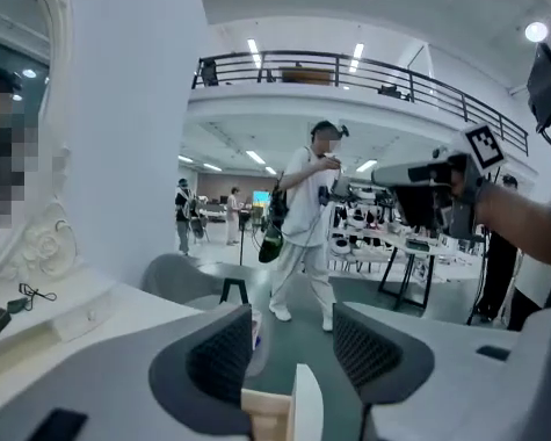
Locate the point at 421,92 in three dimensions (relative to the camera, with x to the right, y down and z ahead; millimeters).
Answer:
(2511, -2278, 2028)

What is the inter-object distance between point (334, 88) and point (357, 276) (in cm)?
303.7

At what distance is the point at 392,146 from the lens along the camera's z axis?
121.85 inches

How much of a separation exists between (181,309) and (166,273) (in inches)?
13.45

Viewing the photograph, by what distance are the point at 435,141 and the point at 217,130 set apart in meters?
4.244

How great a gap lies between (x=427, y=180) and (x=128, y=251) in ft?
2.716

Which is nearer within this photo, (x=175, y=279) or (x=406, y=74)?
(x=175, y=279)

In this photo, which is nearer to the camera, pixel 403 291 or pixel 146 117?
pixel 146 117

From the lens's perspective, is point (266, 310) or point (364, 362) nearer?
point (364, 362)

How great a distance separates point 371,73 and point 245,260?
4.302 metres

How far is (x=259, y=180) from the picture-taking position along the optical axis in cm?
542.2

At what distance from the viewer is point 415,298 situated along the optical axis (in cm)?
183.0

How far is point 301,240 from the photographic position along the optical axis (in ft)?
4.527

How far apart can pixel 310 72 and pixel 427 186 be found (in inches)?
129.00

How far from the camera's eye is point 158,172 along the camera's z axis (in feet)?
2.141

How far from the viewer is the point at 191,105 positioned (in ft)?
8.406

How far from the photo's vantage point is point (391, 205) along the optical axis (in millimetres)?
2343

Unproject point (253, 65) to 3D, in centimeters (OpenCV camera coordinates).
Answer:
(-44.2, -277.7, 252.1)

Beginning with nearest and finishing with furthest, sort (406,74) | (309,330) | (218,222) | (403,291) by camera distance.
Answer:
(309,330) < (403,291) < (406,74) < (218,222)

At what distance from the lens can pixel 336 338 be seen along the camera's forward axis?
0.102 metres

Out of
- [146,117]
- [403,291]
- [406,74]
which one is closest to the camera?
[146,117]

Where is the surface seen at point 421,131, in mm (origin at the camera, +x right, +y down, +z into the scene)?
(2296, -1432, 2054)

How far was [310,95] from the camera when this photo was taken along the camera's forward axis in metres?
2.199
